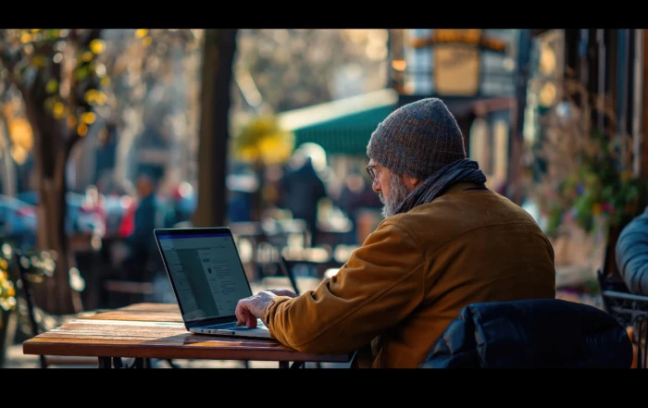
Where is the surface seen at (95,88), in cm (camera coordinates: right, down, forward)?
(-227, -115, 1670)

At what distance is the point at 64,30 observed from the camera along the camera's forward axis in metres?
14.0

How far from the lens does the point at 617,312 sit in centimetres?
758

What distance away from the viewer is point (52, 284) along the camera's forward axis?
17795 millimetres

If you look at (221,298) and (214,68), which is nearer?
(221,298)

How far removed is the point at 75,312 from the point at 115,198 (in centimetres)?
2196

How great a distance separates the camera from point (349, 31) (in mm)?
48681

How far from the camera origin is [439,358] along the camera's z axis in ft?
15.9

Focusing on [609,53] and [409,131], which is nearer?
[409,131]

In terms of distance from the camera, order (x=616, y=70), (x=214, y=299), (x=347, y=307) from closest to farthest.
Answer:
(x=347, y=307) < (x=214, y=299) < (x=616, y=70)

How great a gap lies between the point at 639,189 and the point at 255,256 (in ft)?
44.8

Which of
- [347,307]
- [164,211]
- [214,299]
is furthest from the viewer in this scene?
[164,211]

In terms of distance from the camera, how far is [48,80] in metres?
17.2

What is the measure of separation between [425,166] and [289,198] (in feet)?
79.0

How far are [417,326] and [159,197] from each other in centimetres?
3437

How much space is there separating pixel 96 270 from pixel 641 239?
41.5 feet

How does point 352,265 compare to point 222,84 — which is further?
point 222,84

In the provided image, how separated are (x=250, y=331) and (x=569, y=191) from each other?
9418mm

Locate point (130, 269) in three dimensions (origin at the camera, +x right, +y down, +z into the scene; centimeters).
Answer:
(-220, 75, 1905)

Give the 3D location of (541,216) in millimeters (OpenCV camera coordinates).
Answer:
(2147, 128, 16612)

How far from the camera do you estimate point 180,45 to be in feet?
56.7

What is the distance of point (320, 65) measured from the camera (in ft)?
252

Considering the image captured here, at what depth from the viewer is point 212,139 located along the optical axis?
1809 centimetres
